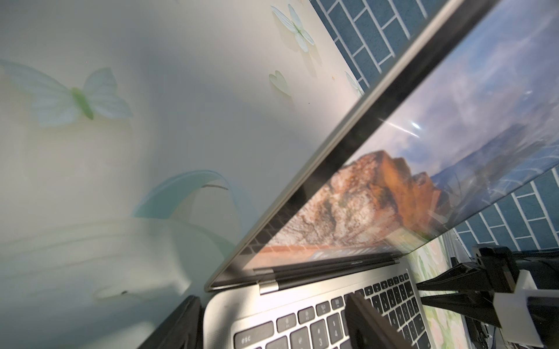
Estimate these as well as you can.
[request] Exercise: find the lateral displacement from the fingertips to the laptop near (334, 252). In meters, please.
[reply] 0.042 meters to the right, more or less.
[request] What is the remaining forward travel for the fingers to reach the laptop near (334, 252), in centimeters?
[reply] 3.6 centimeters from the fingertips.
